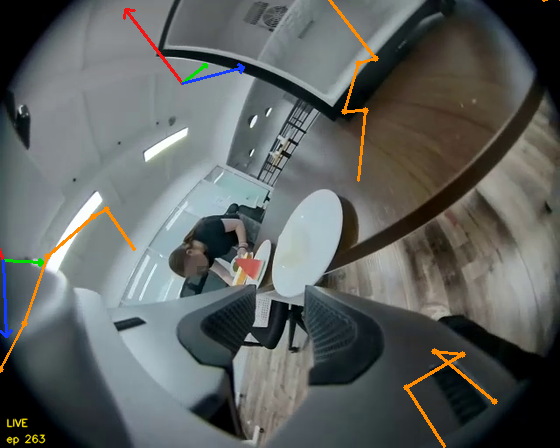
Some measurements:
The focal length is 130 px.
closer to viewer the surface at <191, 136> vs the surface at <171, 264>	The surface at <171, 264>.
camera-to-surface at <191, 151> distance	3.4m.
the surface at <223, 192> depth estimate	3.4m.
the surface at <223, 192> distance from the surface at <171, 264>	3.0m.
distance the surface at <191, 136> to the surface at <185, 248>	4.3m.
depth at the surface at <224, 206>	3.2m.
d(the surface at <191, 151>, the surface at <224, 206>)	2.3m.
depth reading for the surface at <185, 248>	0.7m.
